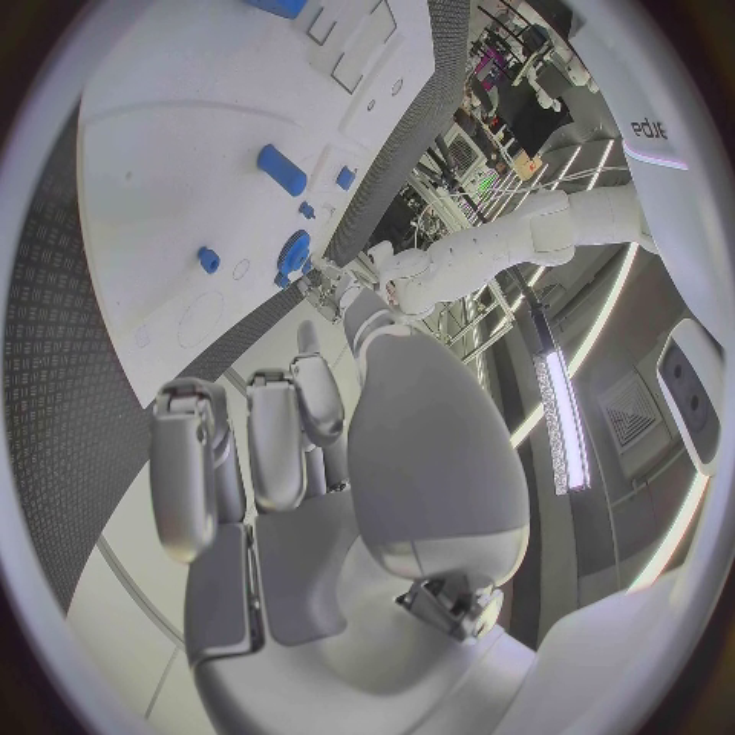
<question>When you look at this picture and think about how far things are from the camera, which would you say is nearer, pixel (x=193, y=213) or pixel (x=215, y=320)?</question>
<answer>pixel (x=193, y=213)</answer>
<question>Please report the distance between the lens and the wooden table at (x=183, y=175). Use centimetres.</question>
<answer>wooden table not found</answer>
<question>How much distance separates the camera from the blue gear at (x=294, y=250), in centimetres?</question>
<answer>27.3</answer>
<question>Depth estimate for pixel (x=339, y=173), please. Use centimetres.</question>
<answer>23.6</answer>
